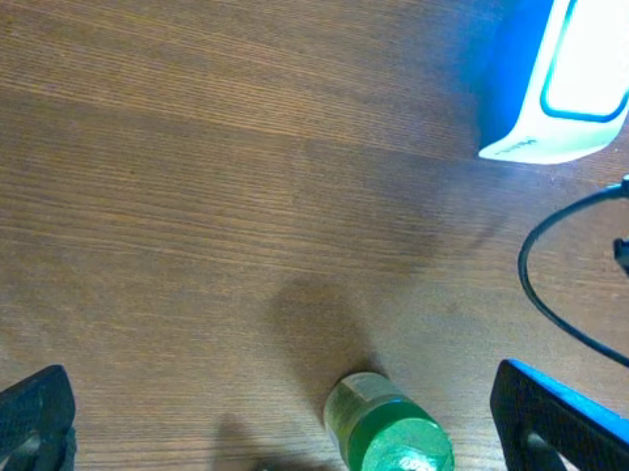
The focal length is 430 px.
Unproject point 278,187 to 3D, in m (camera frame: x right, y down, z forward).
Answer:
(-0.029, -0.037, 0.331)

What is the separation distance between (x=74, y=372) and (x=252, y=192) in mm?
186

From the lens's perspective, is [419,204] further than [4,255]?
Yes

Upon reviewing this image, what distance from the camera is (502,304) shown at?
1.273 ft

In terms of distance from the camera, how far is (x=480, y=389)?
386 mm

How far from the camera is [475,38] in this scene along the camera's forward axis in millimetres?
371

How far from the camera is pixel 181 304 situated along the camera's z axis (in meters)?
0.32

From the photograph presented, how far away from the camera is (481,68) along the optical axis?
374 mm

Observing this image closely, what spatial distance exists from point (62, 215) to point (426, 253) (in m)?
0.29

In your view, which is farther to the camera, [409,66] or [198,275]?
[409,66]

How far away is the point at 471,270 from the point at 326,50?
0.22 m

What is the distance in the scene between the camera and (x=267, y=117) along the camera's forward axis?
32.7 cm

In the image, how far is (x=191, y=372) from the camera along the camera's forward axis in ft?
1.05

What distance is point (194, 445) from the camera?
322mm

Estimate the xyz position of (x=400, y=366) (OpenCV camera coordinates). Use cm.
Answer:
(7.2, 11.1, 36.5)

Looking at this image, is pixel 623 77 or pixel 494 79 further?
pixel 494 79

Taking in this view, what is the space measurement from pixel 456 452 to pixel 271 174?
0.958 feet

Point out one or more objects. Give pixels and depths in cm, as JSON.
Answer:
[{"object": "green-lidded jar", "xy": [389, 429], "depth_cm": 27.5}]
